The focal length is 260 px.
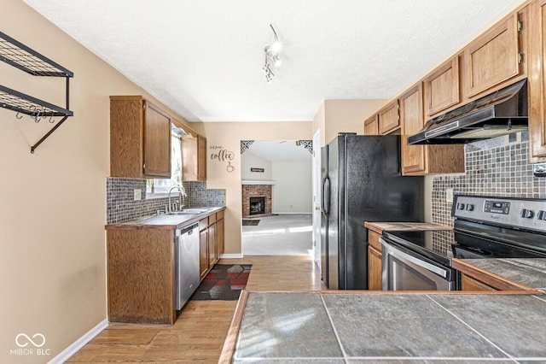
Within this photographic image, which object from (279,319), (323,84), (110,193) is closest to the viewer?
(279,319)

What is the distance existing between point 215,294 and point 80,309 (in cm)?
129

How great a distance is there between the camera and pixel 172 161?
385 cm

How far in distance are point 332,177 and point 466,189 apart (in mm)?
1155

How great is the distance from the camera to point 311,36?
1.96 m

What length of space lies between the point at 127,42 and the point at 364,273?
280 cm

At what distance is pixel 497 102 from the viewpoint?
53.8 inches

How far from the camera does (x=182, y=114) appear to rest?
4.07 meters

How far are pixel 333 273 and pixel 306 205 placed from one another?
7.96 metres

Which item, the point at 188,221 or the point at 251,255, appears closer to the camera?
the point at 188,221

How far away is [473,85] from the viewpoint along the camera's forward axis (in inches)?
64.6

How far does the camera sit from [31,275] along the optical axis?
1602 millimetres

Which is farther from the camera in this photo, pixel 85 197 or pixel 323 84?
pixel 323 84

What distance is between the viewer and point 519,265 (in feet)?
3.76

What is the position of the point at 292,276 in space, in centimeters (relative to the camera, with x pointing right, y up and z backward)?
(25, -125, -350)

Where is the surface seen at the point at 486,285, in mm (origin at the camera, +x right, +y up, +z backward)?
(875, -424, -1080)

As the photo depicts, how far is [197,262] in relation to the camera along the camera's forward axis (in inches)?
119

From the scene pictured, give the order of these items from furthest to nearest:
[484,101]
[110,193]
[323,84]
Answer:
[323,84]
[110,193]
[484,101]

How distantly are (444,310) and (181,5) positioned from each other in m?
1.98

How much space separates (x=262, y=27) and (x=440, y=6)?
3.73 feet

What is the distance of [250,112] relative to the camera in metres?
3.96

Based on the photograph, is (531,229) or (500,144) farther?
(500,144)

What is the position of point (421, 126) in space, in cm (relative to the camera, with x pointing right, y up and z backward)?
(123, 46, -219)
